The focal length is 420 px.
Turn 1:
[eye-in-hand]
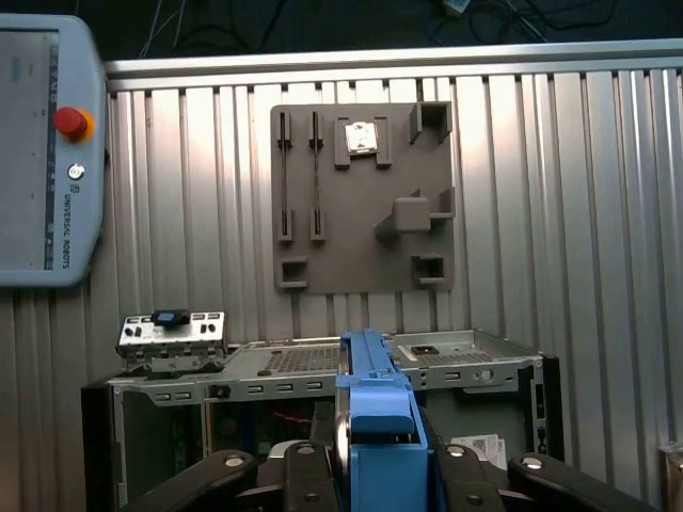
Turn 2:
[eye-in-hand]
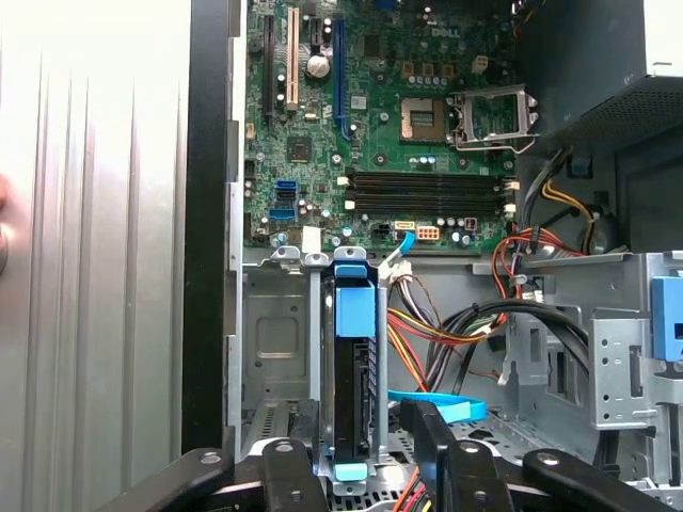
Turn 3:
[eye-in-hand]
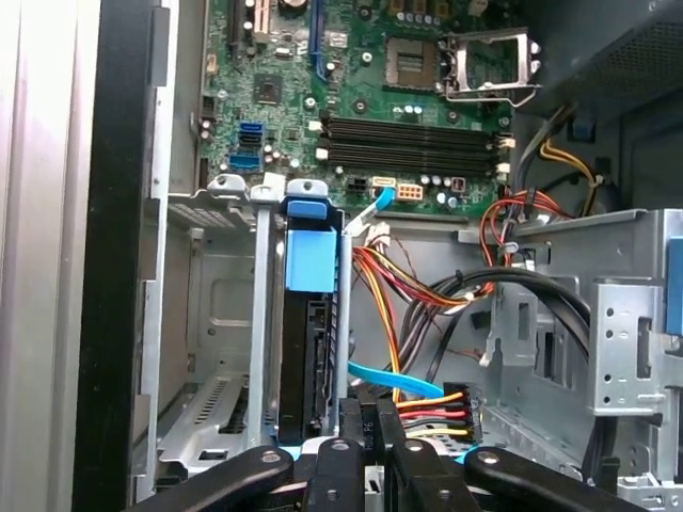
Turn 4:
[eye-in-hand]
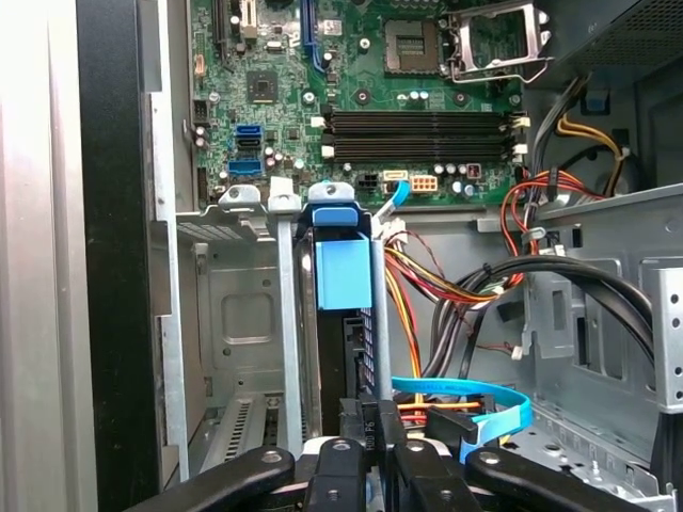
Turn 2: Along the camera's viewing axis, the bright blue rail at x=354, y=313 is 0.227 m out.
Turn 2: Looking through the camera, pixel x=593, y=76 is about 0.294 m away.
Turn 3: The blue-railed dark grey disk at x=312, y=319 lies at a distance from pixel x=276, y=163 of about 0.171 m.
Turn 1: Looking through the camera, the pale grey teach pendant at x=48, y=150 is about 0.453 m away.
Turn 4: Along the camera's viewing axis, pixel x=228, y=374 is 0.306 m out.
